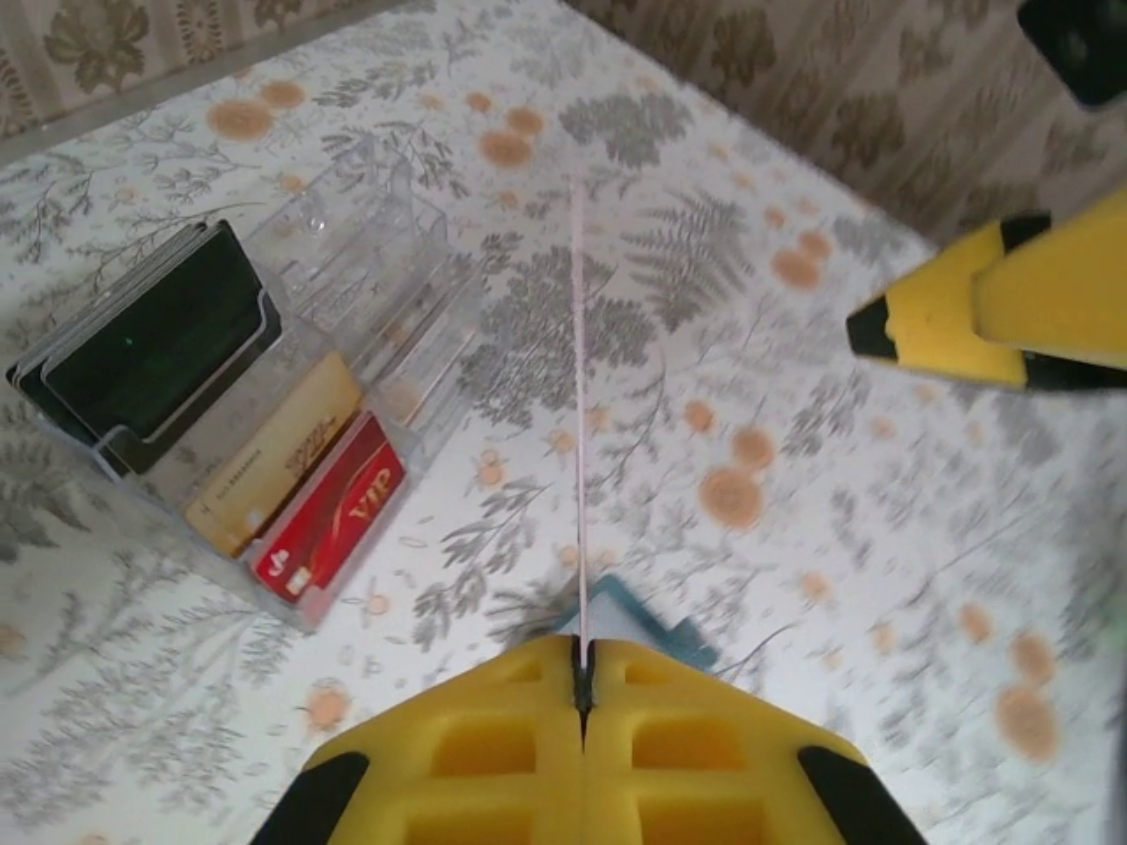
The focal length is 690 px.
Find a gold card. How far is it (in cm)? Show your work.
Position in the image: (252, 484)
Opposite edges: (204, 538), (351, 377)
Apparent size = √((351 - 204)² + (538 - 377)²) = 218 px
Physical size ≈ 9.2 cm
Depth = focal length × physical size / apparent size = 690 × 9.2 / 218 = 29.1 cm
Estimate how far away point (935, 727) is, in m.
0.362
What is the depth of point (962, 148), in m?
0.585
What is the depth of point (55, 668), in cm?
27.6
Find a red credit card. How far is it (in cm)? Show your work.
Position in the image: (307, 553)
Opposite edges: (275, 591), (386, 437)
Apparent size = √((386 - 275)² + (591 - 437)²) = 190 px
Physical size ≈ 8.4 cm
Depth = focal length × physical size / apparent size = 690 × 8.4 / 190 = 30.5 cm
